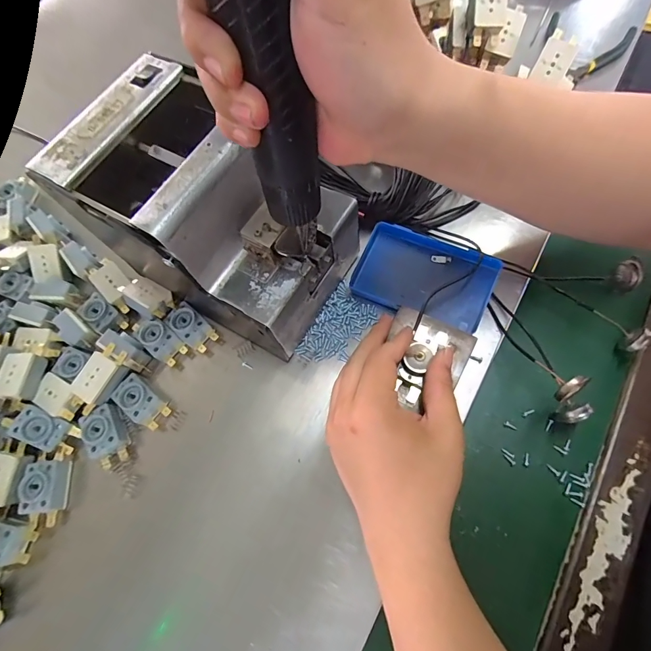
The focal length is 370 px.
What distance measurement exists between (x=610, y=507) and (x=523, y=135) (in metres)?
0.267

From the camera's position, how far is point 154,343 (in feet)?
1.054

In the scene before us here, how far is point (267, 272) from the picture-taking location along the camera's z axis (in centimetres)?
26.2

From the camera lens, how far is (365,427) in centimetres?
22.0

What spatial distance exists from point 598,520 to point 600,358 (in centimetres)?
12.6

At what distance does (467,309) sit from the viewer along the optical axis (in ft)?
1.030

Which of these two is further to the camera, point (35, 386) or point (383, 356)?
point (35, 386)

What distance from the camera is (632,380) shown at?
0.301 metres

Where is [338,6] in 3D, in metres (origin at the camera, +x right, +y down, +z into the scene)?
(0.004, -0.106, 0.122)

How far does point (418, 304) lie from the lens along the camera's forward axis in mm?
323

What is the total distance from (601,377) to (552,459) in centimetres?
8.2

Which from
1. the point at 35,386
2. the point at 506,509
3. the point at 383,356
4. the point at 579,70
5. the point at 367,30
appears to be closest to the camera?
the point at 367,30

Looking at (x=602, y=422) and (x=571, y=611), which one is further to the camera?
(x=602, y=422)

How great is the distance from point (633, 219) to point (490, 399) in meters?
0.163

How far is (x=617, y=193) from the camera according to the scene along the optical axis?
0.752 feet

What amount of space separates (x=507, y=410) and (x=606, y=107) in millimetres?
218

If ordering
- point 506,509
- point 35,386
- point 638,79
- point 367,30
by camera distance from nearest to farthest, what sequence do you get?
1. point 367,30
2. point 506,509
3. point 35,386
4. point 638,79

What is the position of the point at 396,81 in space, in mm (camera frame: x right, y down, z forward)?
(28, -94, 143)

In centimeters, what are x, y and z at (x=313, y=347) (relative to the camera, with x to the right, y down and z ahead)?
(-1.1, 1.9, 32.1)

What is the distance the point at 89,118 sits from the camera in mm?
248

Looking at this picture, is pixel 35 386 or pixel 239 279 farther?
pixel 35 386

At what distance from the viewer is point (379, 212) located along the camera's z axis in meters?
0.344

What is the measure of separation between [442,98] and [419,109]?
13 millimetres
